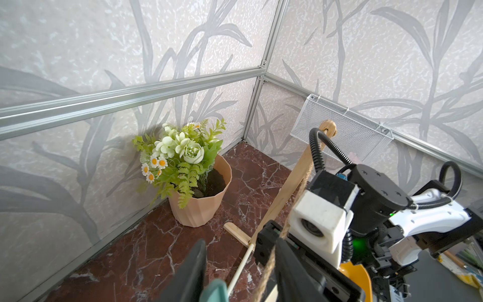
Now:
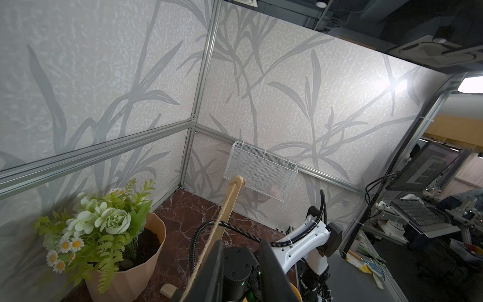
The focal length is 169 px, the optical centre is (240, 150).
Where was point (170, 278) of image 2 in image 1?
[231, 216]
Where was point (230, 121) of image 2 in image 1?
[307, 69]
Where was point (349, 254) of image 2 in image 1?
[444, 255]
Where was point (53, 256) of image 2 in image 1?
[146, 168]
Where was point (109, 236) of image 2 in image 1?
[186, 163]
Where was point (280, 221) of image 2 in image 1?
hidden
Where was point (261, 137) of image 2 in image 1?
[345, 91]
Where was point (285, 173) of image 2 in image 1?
[372, 139]
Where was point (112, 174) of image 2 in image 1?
[188, 113]
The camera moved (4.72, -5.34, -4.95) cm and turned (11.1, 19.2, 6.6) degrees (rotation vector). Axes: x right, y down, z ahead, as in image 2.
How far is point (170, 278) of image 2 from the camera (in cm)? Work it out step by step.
In image 1: (231, 216)
Lens distortion: small, but non-square pixels can throw off triangulation
Estimated depth ≈ 58.8 cm
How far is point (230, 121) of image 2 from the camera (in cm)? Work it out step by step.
In image 1: (307, 69)
Lens distortion: small, but non-square pixels can throw off triangulation
Estimated depth ≈ 93.3 cm
